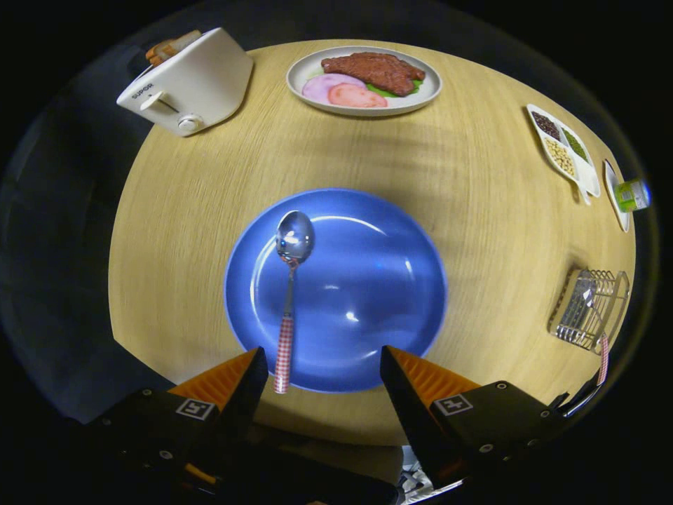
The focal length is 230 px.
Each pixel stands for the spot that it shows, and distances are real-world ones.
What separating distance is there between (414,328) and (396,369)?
0.086 m

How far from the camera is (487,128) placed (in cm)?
19.8

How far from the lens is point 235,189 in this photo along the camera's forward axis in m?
0.245

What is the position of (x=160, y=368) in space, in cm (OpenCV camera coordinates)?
(-29.6, 22.4, 25.5)

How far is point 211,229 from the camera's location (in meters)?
0.247

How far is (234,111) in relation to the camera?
0.238m

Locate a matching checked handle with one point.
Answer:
(602, 358)

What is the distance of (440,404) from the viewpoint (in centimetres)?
6.5

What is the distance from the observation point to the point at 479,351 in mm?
193

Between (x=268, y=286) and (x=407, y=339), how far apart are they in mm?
147

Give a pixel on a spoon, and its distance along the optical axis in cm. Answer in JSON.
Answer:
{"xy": [289, 294], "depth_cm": 21.3}

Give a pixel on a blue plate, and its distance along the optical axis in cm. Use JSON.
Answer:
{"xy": [359, 280], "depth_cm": 21.0}

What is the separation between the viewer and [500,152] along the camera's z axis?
7.69 inches

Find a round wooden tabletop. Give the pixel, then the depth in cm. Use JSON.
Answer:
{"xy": [204, 210], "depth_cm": 25.0}

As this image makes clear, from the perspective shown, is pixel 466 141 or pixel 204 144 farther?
pixel 204 144

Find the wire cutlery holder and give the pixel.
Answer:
[589,309]

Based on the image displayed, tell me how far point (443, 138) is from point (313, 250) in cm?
20.4

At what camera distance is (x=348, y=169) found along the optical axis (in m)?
0.225

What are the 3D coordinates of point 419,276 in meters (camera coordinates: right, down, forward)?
(0.074, 0.024, 0.194)

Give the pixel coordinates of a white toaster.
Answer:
(186, 81)

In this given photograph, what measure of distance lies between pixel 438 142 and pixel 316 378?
1.021 feet

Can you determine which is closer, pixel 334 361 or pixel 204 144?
pixel 334 361
